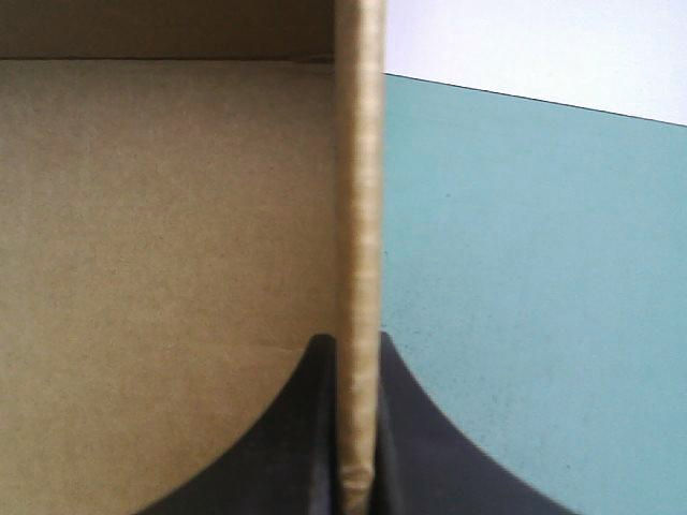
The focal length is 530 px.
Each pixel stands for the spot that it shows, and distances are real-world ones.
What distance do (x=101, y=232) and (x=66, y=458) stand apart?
7.9 cm

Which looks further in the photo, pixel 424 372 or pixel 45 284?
pixel 424 372

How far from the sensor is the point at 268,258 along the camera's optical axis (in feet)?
0.58

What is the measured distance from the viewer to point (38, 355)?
0.18 meters

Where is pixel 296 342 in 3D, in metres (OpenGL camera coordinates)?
(-0.015, -0.037, -0.177)

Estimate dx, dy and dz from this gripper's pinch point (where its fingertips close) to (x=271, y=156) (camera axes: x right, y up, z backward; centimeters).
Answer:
(-2.5, 5.7, -5.3)

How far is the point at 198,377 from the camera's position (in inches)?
7.08

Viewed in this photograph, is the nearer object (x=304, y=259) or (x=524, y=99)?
(x=304, y=259)

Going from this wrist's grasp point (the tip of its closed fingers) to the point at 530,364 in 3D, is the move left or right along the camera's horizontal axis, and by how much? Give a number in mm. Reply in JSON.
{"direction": "right", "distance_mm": 157}

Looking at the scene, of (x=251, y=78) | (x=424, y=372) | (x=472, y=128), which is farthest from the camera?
(x=472, y=128)

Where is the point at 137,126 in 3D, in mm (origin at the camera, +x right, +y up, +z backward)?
(-69, 36, -179)

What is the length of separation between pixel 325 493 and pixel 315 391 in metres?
0.03

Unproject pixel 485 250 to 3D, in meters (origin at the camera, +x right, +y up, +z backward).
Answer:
(0.134, -0.017, -0.499)

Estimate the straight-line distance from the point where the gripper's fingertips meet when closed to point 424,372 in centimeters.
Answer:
34.4

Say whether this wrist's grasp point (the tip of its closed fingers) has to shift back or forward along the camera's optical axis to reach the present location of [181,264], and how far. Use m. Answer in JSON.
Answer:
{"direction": "forward", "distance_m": 0.057}

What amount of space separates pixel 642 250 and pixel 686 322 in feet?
0.24

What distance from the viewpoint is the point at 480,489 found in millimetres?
64

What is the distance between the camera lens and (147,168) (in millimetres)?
179

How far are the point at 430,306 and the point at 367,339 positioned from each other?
1.338 ft

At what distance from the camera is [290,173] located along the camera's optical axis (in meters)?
0.17

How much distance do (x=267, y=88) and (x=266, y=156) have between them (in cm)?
2.2

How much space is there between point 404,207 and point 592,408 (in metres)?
0.24

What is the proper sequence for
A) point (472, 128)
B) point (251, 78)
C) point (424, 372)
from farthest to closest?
point (472, 128)
point (424, 372)
point (251, 78)

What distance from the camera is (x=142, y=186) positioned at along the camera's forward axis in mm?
179

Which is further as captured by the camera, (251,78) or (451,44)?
(451,44)

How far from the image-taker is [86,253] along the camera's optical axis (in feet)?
0.59

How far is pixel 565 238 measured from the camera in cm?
50.2
